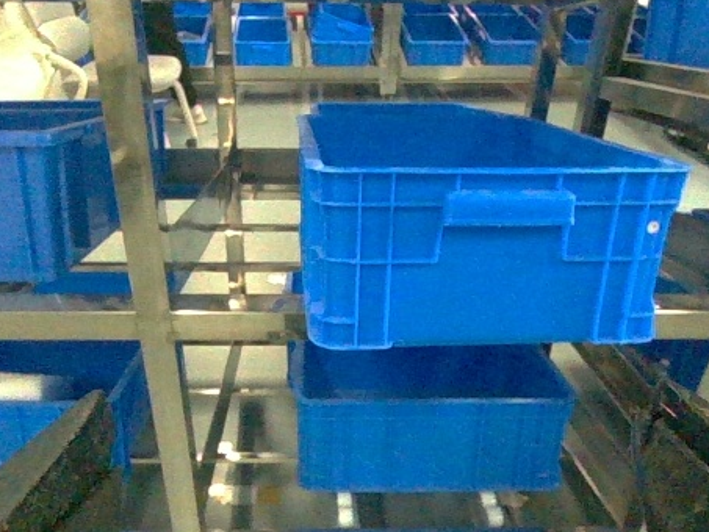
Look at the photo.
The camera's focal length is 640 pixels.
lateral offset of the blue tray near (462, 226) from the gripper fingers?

right: 10.7 cm

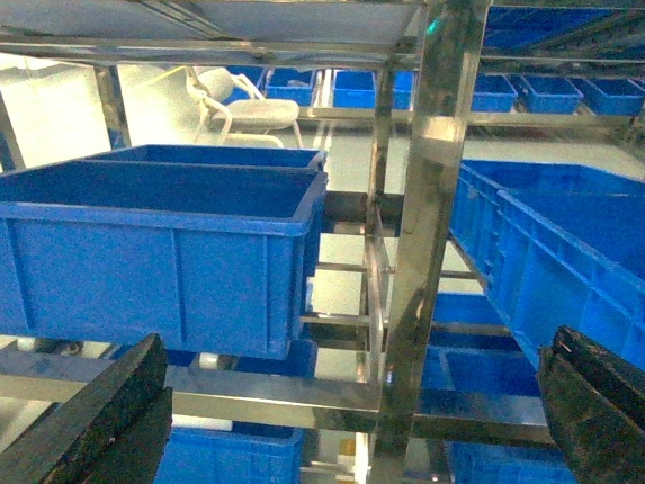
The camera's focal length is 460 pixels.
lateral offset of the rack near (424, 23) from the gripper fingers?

right: 6.3 cm

